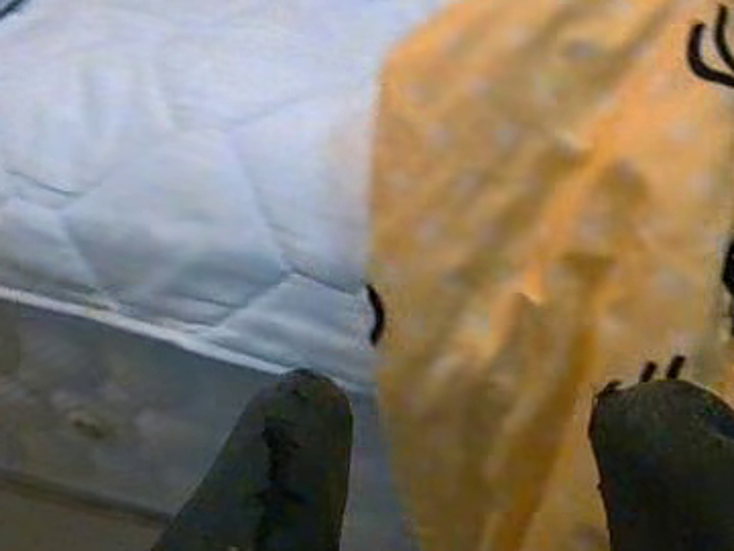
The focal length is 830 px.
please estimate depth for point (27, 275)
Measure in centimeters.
50.2 cm
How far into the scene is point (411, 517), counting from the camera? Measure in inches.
18.8 in
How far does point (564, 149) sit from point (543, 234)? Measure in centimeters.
3.9 cm
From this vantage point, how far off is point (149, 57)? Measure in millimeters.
534 mm
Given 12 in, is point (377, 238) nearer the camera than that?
No
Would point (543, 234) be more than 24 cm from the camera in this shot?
Yes
